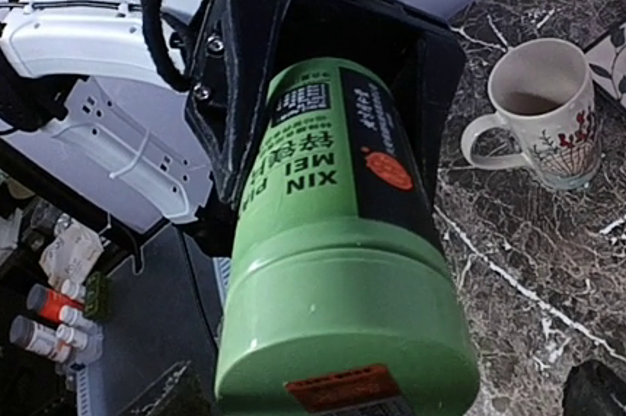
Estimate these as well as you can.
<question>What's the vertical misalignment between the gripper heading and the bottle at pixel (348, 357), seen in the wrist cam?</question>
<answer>0.024 m up</answer>
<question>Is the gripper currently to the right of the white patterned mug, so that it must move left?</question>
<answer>no</answer>
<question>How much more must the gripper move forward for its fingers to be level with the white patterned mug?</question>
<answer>roughly 0.372 m</answer>
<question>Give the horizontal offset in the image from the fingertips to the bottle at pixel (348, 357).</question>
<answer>0.006 m to the left</answer>
